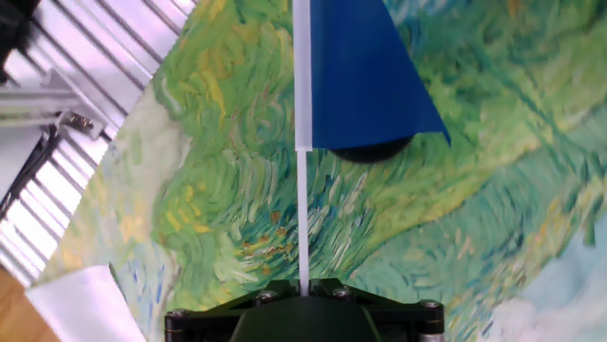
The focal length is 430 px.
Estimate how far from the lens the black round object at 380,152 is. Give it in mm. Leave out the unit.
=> 364
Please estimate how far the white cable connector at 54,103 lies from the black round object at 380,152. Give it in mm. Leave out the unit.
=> 372
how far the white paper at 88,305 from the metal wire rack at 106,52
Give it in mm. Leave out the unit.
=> 328
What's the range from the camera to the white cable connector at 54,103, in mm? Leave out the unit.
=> 483
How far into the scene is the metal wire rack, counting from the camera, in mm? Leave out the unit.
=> 505
